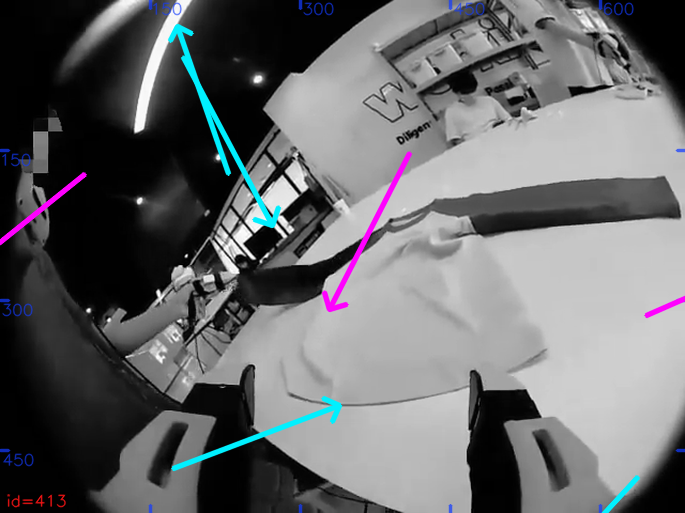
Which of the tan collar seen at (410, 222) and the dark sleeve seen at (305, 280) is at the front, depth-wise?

the tan collar

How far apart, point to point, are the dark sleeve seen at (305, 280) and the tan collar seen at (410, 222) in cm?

27.8 centimeters

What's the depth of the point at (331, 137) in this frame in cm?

260.5 centimeters

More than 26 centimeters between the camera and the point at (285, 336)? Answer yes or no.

yes

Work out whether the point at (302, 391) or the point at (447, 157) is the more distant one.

the point at (447, 157)

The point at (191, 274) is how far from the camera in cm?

48.9 centimeters

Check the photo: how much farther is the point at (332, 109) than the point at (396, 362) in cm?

218.4 centimeters

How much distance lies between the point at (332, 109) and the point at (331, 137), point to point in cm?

39.5 centimeters

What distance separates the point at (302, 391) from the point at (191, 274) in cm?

46.4 centimeters

